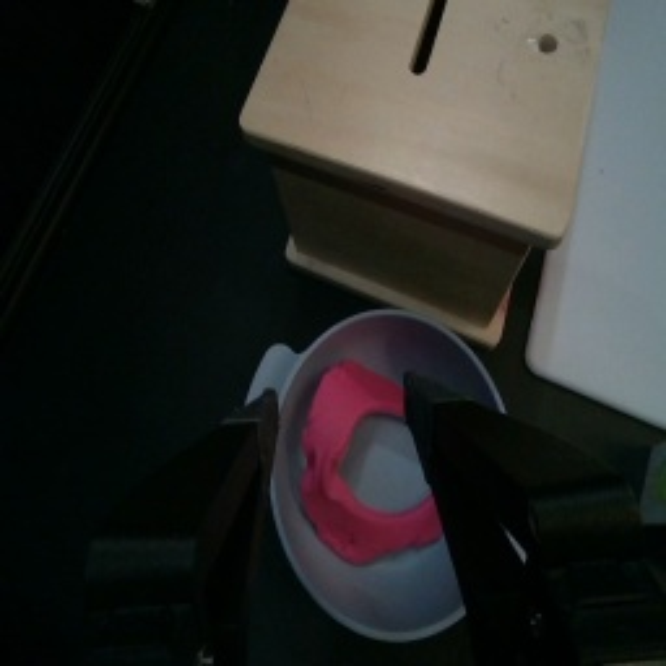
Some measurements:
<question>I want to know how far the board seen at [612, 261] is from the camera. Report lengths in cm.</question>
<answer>approximately 27.0 cm</answer>
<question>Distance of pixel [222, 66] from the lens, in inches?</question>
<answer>approximately 15.7 in</answer>
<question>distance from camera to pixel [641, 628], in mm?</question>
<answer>approximately 65 mm</answer>
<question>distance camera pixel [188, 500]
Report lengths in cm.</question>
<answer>approximately 7.9 cm</answer>
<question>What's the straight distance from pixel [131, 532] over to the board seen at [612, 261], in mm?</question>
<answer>approximately 305 mm</answer>
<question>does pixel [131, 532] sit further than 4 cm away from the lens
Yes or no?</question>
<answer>yes</answer>
